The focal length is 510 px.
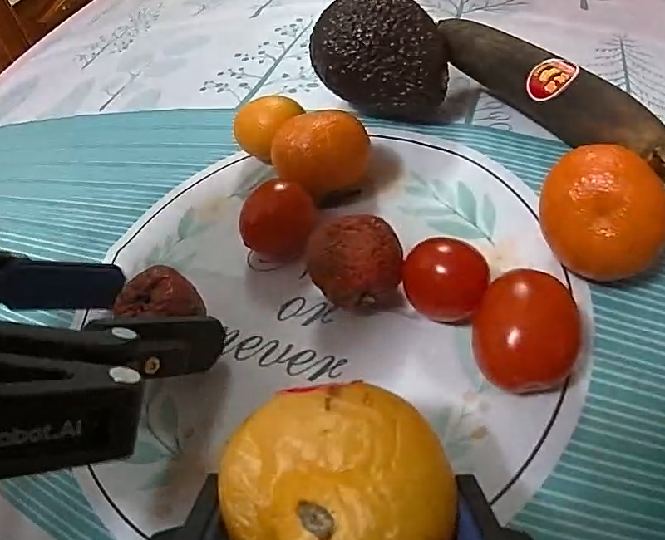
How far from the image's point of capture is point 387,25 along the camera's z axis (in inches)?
8.13

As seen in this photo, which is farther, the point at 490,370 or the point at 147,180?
the point at 147,180

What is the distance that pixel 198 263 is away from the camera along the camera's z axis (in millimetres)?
205

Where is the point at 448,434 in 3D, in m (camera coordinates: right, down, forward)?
(0.034, 0.048, 0.140)

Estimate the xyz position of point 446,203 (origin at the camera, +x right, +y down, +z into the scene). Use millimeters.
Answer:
(45, -27, 198)

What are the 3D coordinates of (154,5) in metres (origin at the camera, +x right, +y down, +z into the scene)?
(-0.192, -0.298, 0.483)

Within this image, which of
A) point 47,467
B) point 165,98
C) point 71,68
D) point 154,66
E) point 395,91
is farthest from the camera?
point 71,68

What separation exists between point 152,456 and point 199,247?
0.091 meters

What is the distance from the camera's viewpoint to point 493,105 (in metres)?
0.235

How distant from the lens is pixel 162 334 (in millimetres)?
144

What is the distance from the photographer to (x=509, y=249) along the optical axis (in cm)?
17.9

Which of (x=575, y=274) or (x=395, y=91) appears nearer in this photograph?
(x=575, y=274)

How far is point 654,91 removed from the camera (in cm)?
23.0

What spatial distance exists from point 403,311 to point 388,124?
0.111m

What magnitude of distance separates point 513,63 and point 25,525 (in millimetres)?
275

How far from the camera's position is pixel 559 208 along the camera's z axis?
15.0cm

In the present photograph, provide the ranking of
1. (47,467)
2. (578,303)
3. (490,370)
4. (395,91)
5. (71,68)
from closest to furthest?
(47,467) → (490,370) → (578,303) → (395,91) → (71,68)

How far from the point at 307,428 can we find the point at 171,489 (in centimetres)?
7.7

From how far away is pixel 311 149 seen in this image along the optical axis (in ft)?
0.625

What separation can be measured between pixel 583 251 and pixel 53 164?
309 millimetres

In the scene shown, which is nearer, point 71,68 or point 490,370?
point 490,370

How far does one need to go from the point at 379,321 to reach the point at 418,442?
0.073 meters

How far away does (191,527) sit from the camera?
0.088 metres
